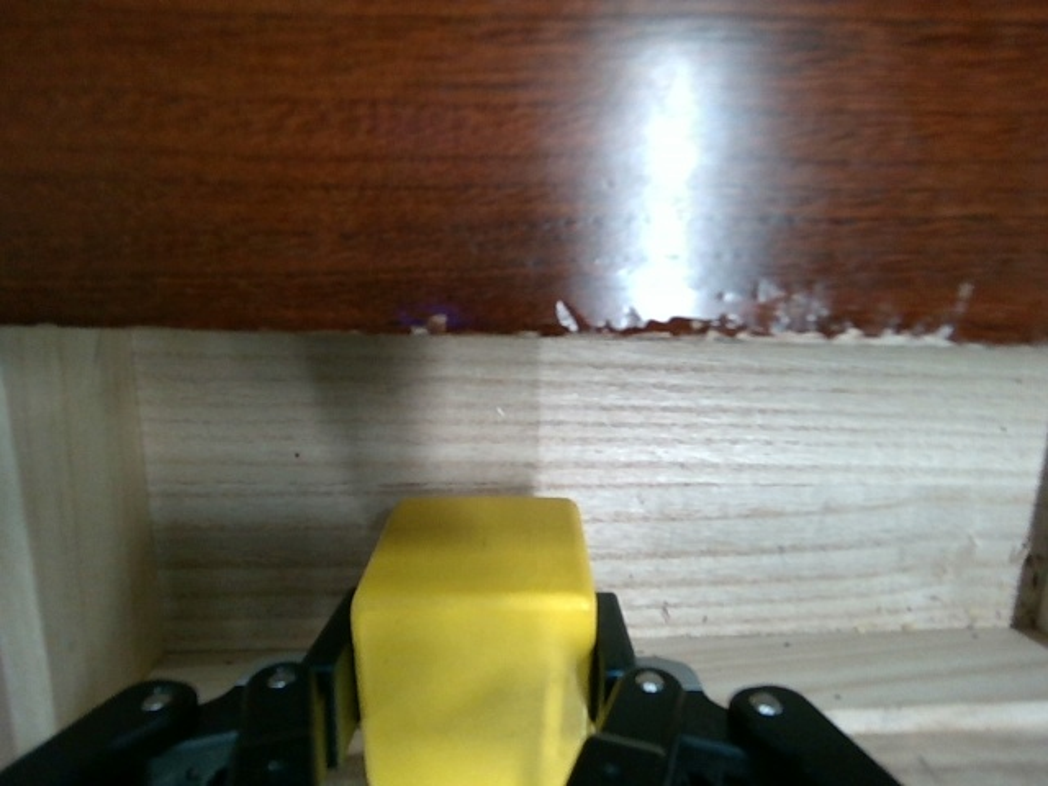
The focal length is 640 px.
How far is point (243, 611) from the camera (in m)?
0.201
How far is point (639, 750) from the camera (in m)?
0.090
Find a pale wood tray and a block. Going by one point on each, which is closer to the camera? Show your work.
Pale wood tray: pixel (786, 492), depth ~ 21.0 cm
Block: pixel (475, 631), depth ~ 12.6 cm
Depths: 12.6 < 21.0
Answer: block
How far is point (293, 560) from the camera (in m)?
0.199
